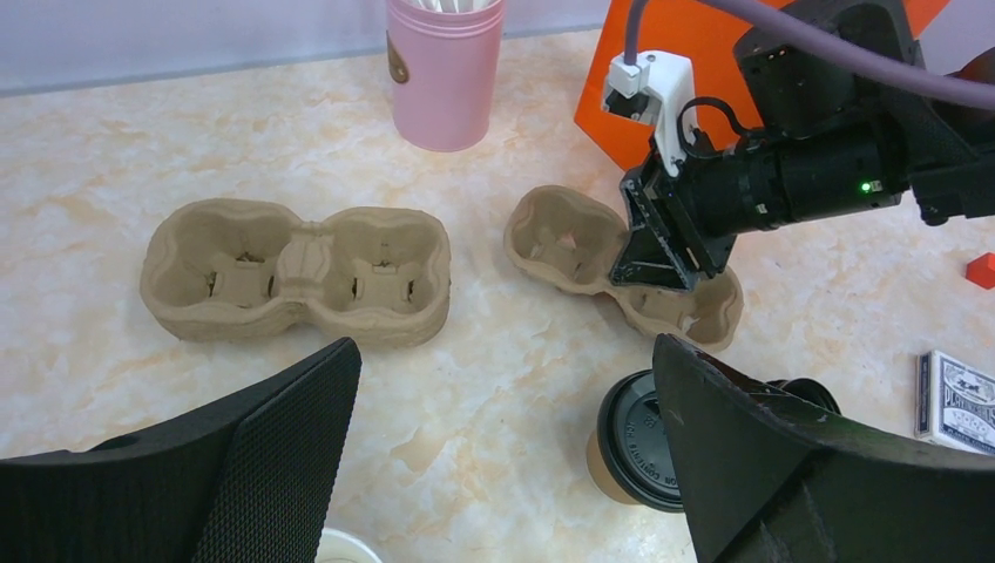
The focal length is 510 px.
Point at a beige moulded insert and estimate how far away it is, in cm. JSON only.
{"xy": [250, 270], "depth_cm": 40.6}
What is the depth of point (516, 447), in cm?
39.6
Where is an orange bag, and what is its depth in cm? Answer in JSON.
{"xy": [689, 29], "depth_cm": 41.8}
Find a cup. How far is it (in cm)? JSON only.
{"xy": [444, 43], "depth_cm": 43.1}
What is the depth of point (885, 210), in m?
0.589
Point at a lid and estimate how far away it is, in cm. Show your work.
Position in the image: (634, 445)
Edges: (619, 381), (648, 506)
Span in the image = sqrt((648 - 619)^2 + (506 - 381)^2) = 128 px
Physical span: about 7.6 cm
Distance = focal length * physical span / span in the image = 510 * 7.6 / 128 = 30.3 cm
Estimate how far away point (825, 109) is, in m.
0.253
